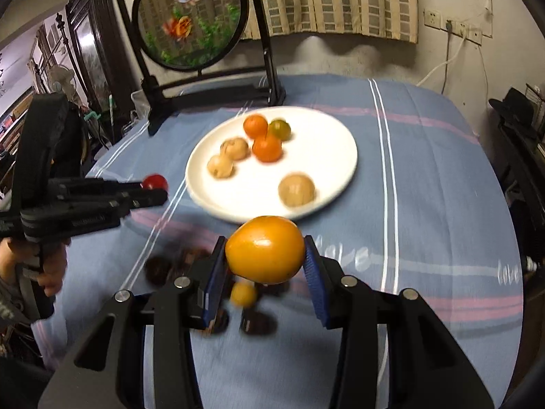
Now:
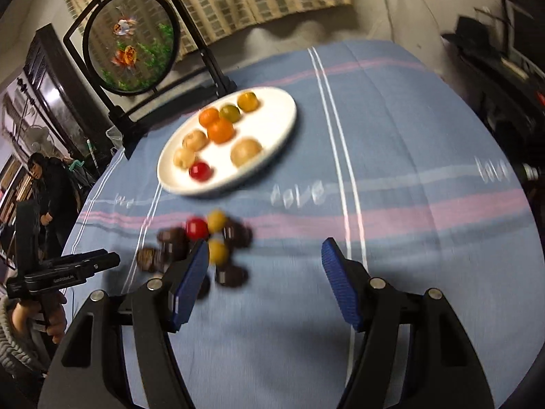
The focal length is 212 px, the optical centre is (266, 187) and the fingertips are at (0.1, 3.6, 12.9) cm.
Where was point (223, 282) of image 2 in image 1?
[246, 330]
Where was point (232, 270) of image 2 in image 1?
[257, 317]
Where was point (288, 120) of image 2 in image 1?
[349, 169]
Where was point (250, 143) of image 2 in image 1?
[305, 183]
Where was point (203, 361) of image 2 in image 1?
[208, 395]
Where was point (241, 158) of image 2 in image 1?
[292, 196]
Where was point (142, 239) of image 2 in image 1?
[152, 242]
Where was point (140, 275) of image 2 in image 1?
[146, 285]
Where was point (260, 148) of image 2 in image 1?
[315, 193]
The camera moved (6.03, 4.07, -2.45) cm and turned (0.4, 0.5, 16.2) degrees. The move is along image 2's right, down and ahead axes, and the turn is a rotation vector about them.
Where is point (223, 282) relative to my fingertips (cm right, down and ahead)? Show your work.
In image 1: (246, 330)
Lens distortion: too large to triangulate
Depth by eye ≈ 18.3 cm
Right of the camera ≈ -4.1 cm
Down from the camera ≈ 8.9 cm
From the fingertips = (right, down, depth) - fingertips = (-4.1, 8.9, 18.3) - (0.1, 3.6, 12.9) = (-4.2, 5.3, 5.4) cm
Is that point where the fingertips would close? no
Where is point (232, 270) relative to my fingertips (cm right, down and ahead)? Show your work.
In image 1: (257, 317)
Lens distortion: too large to triangulate
Depth by eye ≈ 18.8 cm
Right of the camera ≈ -3.2 cm
Down from the camera ≈ 7.8 cm
From the fingertips = (right, down, depth) - fingertips = (-3.2, 7.8, 18.8) - (0.1, 3.6, 12.9) = (-3.3, 4.2, 5.9) cm
Is that point where the fingertips would close? no
